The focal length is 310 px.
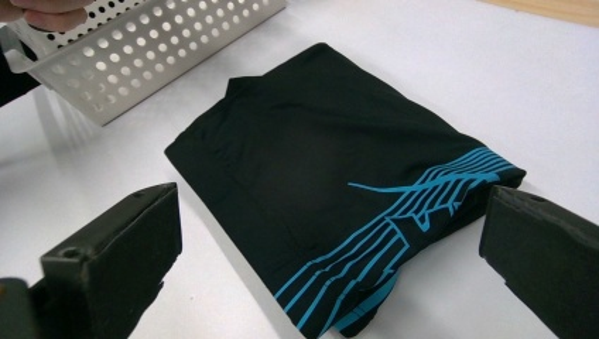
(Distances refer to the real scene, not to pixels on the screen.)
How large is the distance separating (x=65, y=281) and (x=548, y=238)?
9.5 cm

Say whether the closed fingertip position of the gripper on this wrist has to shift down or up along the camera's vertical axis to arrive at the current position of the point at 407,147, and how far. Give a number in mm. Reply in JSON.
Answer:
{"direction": "up", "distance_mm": 21}

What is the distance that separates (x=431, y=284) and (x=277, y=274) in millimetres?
86

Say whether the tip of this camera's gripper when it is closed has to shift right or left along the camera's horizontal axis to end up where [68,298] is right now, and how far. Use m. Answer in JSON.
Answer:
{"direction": "left", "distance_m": 0.051}

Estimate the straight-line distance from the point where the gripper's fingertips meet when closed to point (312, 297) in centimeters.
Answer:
6.4

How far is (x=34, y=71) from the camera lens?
26.3 cm

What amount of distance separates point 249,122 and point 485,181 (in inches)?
6.38

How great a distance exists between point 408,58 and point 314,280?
0.738 feet

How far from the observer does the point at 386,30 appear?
0.315 m

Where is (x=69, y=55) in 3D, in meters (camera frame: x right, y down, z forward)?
(-0.205, -0.102, 0.273)

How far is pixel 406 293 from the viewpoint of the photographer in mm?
170

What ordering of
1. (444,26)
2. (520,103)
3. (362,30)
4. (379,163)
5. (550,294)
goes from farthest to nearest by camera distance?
(362,30)
(444,26)
(520,103)
(379,163)
(550,294)

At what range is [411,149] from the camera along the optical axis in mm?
199

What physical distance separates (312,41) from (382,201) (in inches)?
8.72

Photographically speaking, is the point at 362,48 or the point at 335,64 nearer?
the point at 335,64

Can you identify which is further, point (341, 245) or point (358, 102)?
point (358, 102)

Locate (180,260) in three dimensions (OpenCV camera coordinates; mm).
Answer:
(-84, 64, 215)

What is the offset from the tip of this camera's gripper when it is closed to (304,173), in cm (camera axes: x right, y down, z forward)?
(-0.5, -0.4, 9.5)

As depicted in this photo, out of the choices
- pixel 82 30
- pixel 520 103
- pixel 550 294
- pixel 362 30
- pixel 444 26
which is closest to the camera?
pixel 550 294

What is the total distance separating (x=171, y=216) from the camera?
83 millimetres

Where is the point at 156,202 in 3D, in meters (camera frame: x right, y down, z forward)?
(-0.036, 0.008, 0.077)

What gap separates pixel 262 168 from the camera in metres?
0.214

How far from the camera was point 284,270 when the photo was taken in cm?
16.0

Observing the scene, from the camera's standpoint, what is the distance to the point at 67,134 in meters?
0.338

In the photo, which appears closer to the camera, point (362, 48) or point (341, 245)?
point (341, 245)

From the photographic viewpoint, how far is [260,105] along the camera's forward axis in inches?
9.60

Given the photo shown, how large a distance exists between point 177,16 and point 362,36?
191mm
